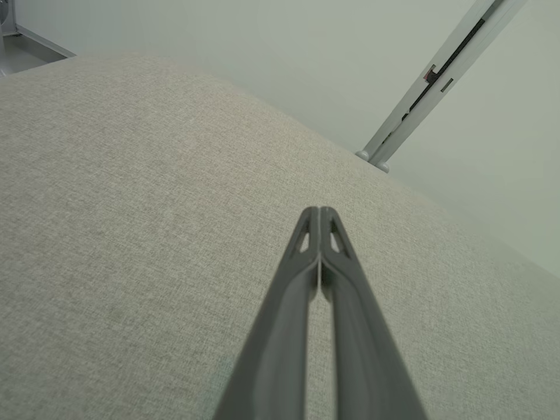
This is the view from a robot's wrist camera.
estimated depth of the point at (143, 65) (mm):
352
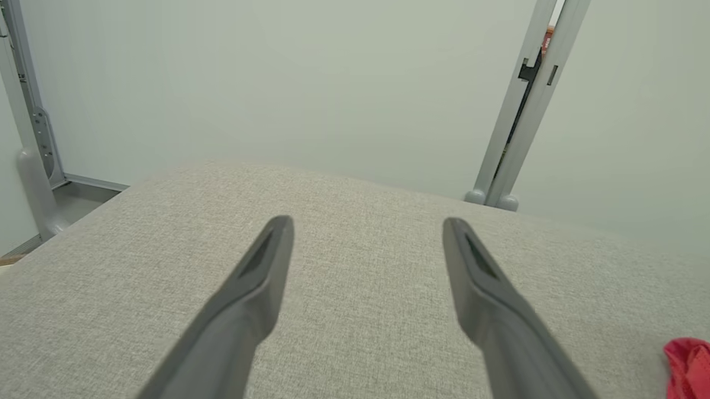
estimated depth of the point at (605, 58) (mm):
630
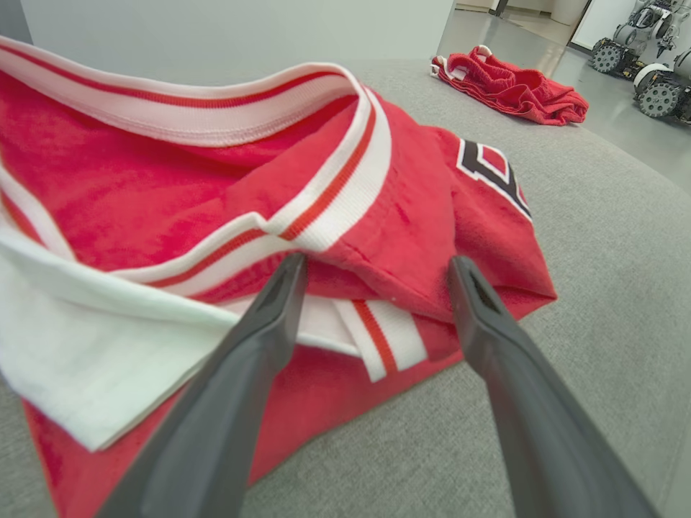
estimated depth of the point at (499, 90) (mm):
398
